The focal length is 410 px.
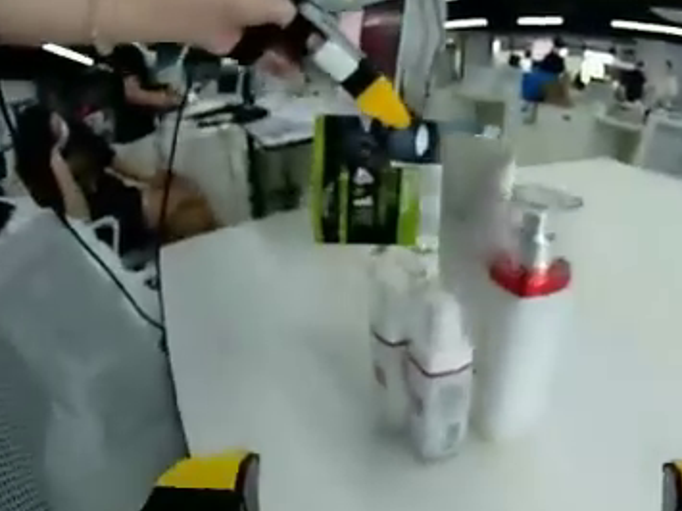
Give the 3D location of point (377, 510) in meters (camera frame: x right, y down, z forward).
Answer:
(0.013, 0.147, 0.202)

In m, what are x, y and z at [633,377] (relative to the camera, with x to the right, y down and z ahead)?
(0.233, 0.101, 0.256)

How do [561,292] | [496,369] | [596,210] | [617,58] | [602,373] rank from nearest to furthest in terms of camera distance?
[561,292] < [496,369] < [602,373] < [596,210] < [617,58]

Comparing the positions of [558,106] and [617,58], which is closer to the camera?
[558,106]

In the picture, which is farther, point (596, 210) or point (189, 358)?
point (596, 210)

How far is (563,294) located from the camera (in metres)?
0.184

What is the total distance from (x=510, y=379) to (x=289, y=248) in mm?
385

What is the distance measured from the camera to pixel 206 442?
0.260 meters

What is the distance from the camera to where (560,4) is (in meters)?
3.720

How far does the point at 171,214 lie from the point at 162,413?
1326 mm

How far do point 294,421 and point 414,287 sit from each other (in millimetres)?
144

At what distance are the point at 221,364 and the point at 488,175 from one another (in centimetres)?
26.7

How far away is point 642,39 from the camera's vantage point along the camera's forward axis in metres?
3.302

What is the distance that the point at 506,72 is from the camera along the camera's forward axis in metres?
2.975

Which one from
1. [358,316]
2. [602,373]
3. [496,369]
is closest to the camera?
[496,369]

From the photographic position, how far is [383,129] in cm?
32.7

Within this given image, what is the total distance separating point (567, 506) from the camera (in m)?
0.176

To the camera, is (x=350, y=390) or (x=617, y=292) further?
(x=617, y=292)

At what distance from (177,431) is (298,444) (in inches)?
4.18

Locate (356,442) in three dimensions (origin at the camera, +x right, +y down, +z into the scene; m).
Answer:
(0.005, 0.124, 0.251)

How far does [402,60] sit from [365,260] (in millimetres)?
402

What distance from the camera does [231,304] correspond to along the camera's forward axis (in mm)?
429

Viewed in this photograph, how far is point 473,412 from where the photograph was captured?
0.238m
